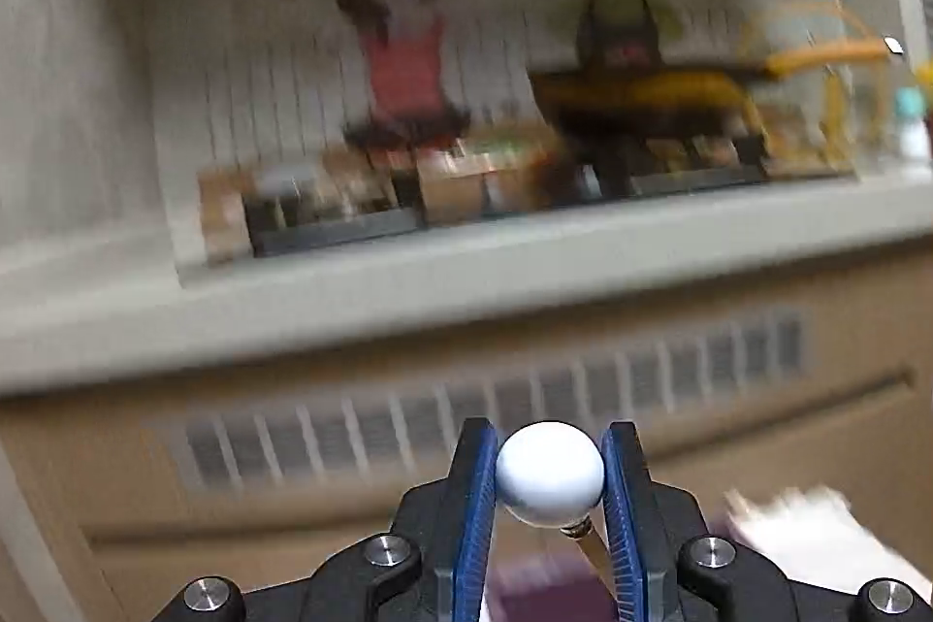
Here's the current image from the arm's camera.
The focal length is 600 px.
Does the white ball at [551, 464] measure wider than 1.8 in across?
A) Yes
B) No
B
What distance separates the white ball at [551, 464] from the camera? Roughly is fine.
4 in
